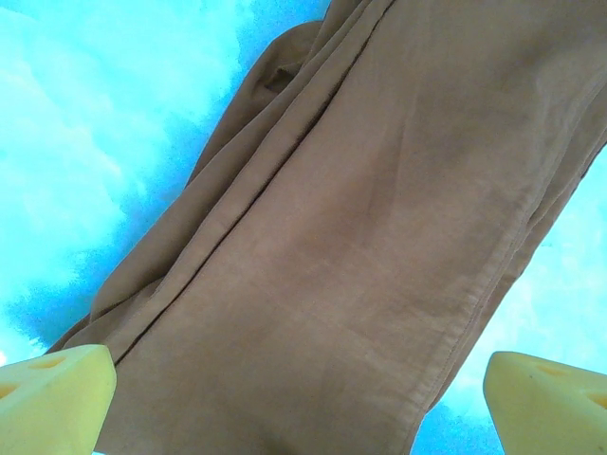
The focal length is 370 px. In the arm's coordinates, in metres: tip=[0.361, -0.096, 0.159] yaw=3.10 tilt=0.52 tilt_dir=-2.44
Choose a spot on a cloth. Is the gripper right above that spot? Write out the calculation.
Cloth: at (360, 236)
Where the gripper would land: (213, 267)
Gap right in the image ≈ 0.095 m
Gap up in the image ≈ 0.014 m
Image right, in the arm's axes = (cos(yaw), sin(yaw)) = (cos(3.10), sin(3.10)) = (-0.999, 0.042)
Image up, in the arm's axes = (-sin(yaw), cos(yaw)) = (-0.042, -0.999)
Move = gap right × image right + gap up × image up = 0.095 × (-0.999, 0.042) + 0.014 × (-0.042, -0.999) = (-0.095, -0.010) m
New position = tip + move = (0.361, -0.096) + (-0.095, -0.010) = (0.266, -0.106) m
Distance to move = √((-0.095)² + (-0.010)²) = 0.096 m
Lined up (within 0.02 m)? 0.096 ≥ 0.02, so no
